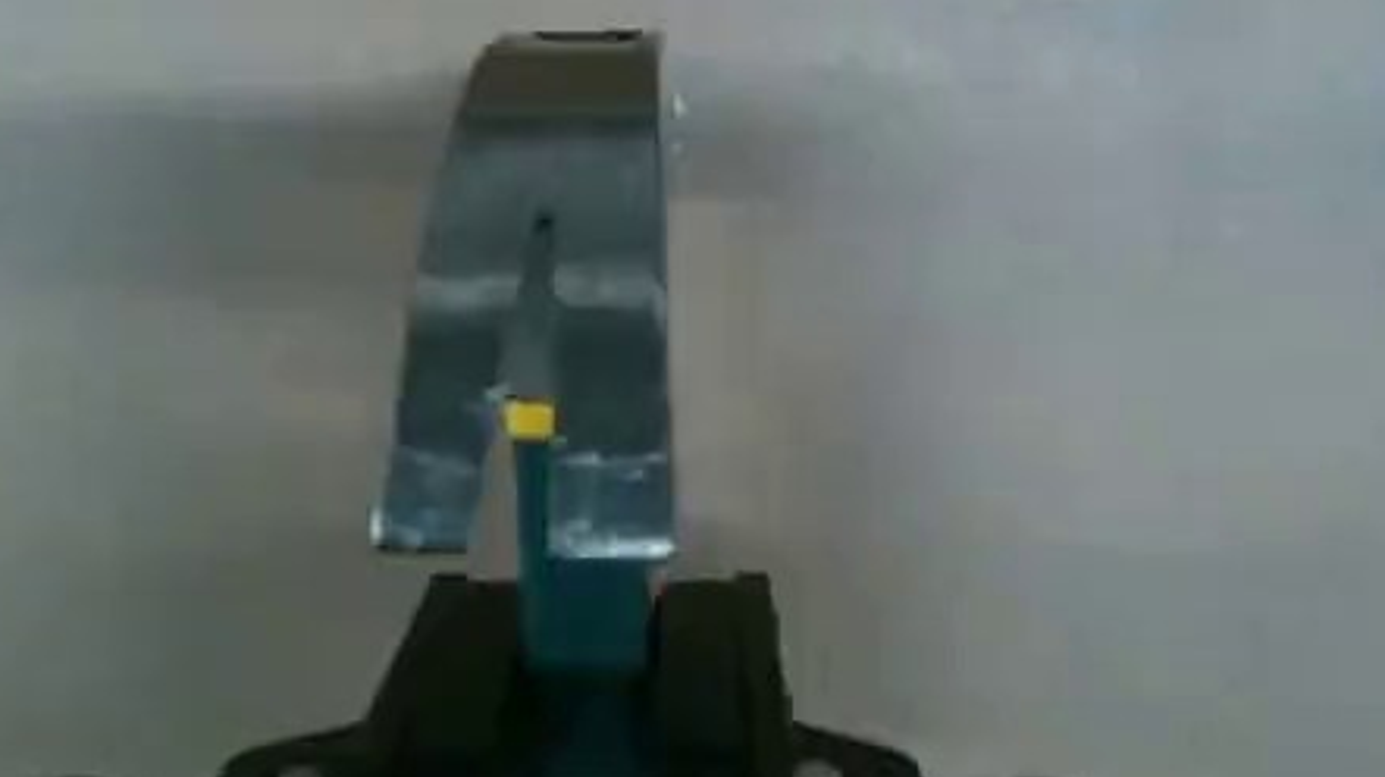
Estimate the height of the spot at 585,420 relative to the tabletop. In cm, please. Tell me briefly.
Relative to the tabletop, the height of the spot at 585,420 is 8.5 cm.
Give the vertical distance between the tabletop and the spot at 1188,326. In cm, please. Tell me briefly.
Measured up from the tabletop, the spot at 1188,326 is at 0.0 cm.
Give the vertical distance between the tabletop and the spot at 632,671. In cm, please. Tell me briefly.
The spot at 632,671 is 7.3 cm above the tabletop.
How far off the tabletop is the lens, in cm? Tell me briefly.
The camera is 19.4 cm above the tabletop.
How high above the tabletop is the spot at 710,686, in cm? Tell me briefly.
Measured up from the tabletop, the spot at 710,686 is at 8.1 cm.
